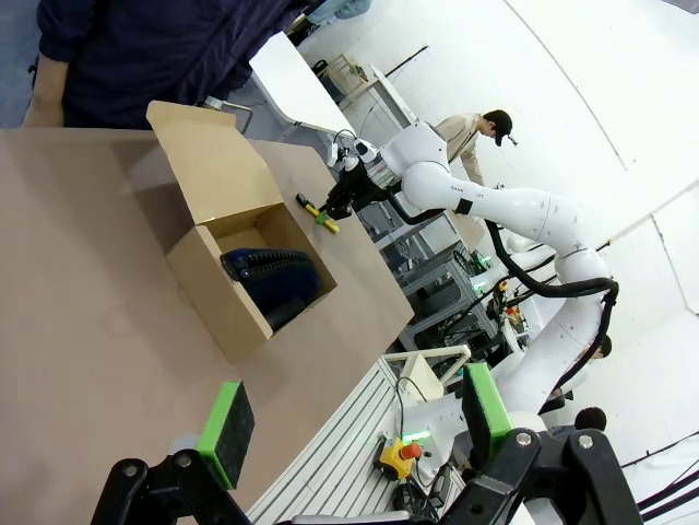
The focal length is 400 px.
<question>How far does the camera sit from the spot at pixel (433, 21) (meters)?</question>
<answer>3.717 m</answer>
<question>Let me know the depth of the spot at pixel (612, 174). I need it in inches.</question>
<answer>133.7 in</answer>
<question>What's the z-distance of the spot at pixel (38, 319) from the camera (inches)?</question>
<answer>13.2 in</answer>
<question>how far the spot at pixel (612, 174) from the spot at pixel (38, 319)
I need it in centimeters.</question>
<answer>444.2 cm</answer>
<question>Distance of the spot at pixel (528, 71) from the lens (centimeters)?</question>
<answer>348.9 cm</answer>
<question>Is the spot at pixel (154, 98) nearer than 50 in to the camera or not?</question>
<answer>yes</answer>
